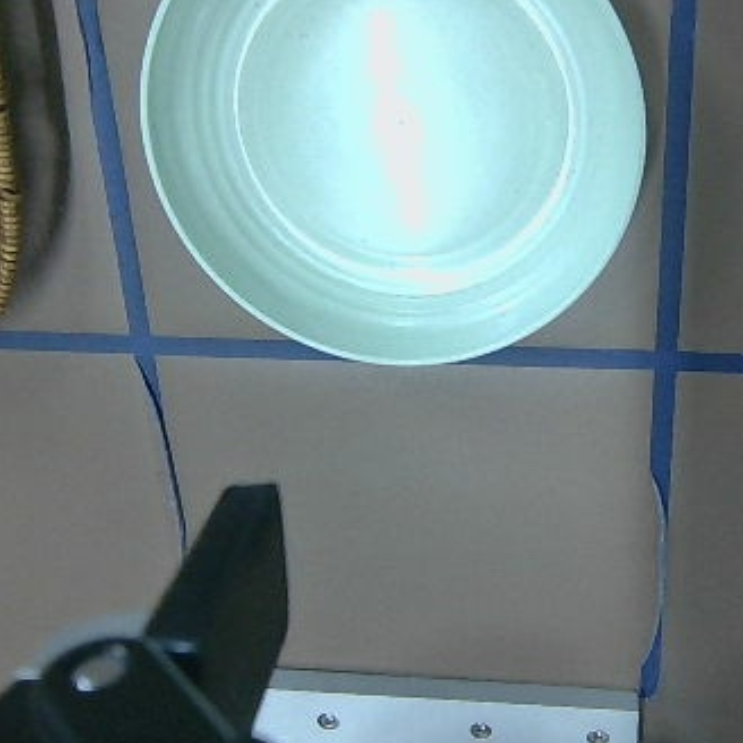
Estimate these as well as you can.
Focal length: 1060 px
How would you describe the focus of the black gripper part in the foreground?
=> Slightly blurred
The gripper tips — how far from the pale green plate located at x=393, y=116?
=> 286 mm
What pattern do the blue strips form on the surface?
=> The blue strips cross one another to form a grid-like pattern.
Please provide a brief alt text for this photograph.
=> A round, pale green dish rests on a brownish-grey surface marked with blue lines, with a black gripper part in the foreground.
